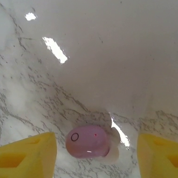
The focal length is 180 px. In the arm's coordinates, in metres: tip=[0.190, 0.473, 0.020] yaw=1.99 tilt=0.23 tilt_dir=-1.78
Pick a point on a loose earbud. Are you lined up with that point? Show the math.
Loose earbud: at (88, 141)
Spot straight below the gripper: (98, 138)
Error right in the picture ≈ -0.004 m
Error up in the picture ≈ 0.003 m
Picture right, in the arm's axes = (cos(yaw), sin(yaw)) = (cos(1.99), sin(1.99)) = (-0.407, 0.913)
Picture up, in the arm's axes = (-sin(yaw), cos(yaw)) = (-0.913, -0.407)
Move = error right × picture right + error up × picture up = -0.004 × (-0.407, 0.913) + 0.003 × (-0.913, -0.407) = (-0.001, -0.005) m
New position = tip + move = (0.190, 0.473) + (-0.001, -0.005) = (0.189, 0.468) m
Length of the move = √((-0.001)² + (-0.005)²) = 0.005 m
Lined up (within 0.02 m)? 0.005 < 0.02, so yes
